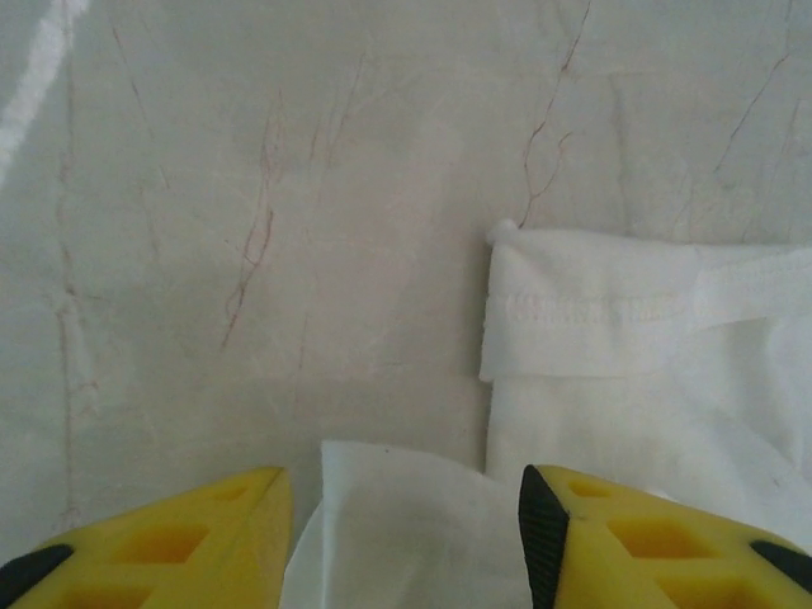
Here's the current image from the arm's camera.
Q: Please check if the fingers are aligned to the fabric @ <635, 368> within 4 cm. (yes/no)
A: no
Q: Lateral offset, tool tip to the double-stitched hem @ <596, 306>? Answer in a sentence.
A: Measured left/right from the fingertips, the double-stitched hem @ <596, 306> sits 47 mm to the right.
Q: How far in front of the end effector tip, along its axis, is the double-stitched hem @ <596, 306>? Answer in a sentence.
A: Along where the gripper points, the separation between its tips and the double-stitched hem @ <596, 306> is 43 mm.
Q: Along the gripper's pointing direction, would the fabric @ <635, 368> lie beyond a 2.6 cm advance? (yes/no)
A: yes
